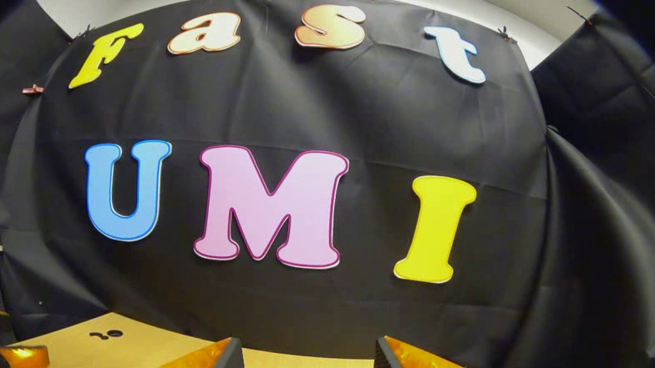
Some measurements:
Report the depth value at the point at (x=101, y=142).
Around 58.9 cm
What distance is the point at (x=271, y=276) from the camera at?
Around 59.3 cm
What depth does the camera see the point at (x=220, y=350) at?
Around 10.2 cm
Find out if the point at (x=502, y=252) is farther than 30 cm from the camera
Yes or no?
Yes
